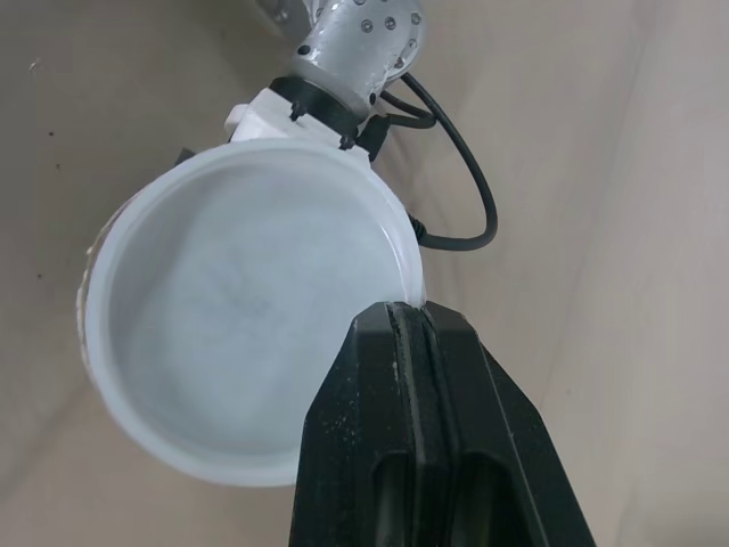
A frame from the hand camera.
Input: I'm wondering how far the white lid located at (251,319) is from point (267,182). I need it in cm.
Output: About 3.3 cm
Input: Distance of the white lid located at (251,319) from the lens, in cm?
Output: About 10.8 cm
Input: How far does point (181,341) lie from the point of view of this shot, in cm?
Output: About 10.0 cm
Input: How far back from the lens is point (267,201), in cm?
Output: About 10.3 cm
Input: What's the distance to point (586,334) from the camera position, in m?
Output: About 0.326 m
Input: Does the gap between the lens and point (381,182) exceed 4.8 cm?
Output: Yep
